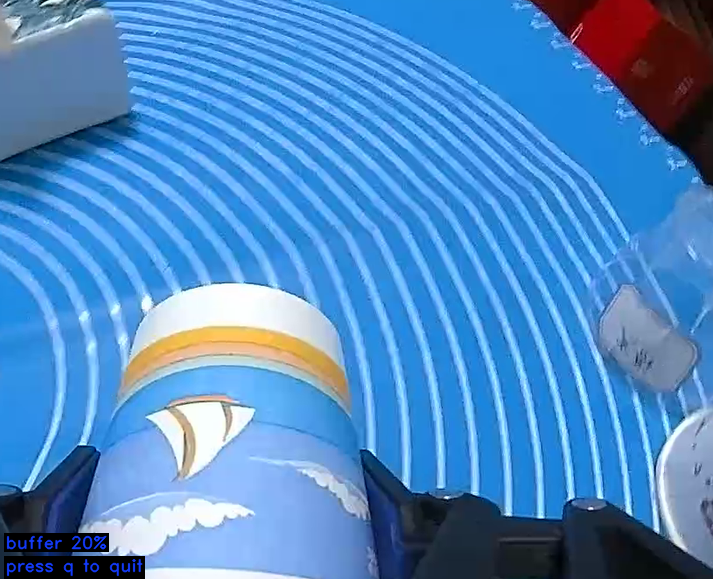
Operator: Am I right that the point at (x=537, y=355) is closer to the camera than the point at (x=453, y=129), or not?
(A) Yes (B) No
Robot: A
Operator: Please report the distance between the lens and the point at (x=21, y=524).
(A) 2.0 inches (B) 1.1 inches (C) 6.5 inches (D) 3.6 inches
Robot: D
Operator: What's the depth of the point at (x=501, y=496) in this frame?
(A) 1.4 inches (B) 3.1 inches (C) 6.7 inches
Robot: C
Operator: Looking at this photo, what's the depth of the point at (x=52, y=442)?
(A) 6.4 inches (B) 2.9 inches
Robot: A
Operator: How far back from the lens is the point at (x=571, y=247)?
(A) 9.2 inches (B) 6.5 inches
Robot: A
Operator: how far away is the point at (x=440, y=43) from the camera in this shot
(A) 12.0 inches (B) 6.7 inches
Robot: A
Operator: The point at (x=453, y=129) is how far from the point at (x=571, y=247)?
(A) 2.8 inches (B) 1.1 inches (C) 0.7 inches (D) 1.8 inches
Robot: A
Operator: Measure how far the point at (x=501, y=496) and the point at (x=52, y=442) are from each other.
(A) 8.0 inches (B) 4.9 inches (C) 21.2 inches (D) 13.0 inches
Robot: B
